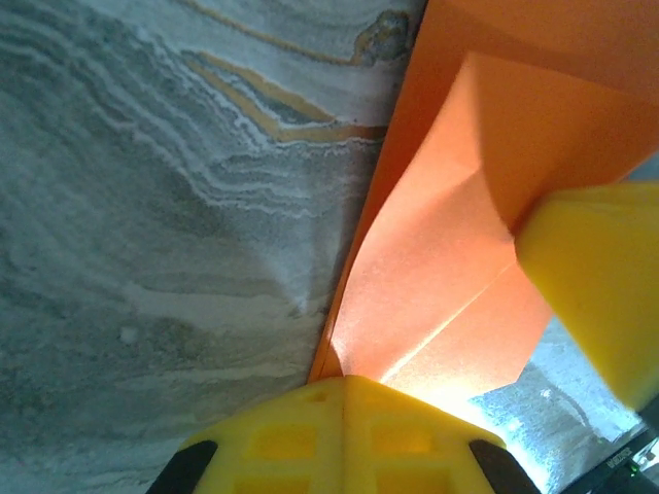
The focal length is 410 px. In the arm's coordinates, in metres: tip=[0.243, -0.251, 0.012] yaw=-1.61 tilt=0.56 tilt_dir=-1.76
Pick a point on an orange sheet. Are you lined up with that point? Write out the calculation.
Orange sheet: pixel (438, 314)
Spot straight below the gripper: (337, 396)
Gap right in the picture ~ 0.029 m
Gap up in the picture ~ 0.013 m
Picture right, in the arm's axes = (cos(yaw), sin(yaw)) = (cos(-1.61), sin(-1.61)) = (-0.039, -0.999)
Picture up, in the arm's axes = (-sin(yaw), cos(yaw)) = (0.999, -0.039)
Move = gap right * picture right + gap up * picture up = 0.029 * (-0.039, -0.999) + 0.013 * (0.999, -0.039) = (0.012, -0.029) m
Goal = tip + move = (0.243, -0.251) + (0.012, -0.029) = (0.255, -0.280) m
Distance to move = sqrt(0.012**2 + (-0.029)**2) = 0.031 m
Lined up (within 0.02 m)? 0.031 >= 0.02, so no
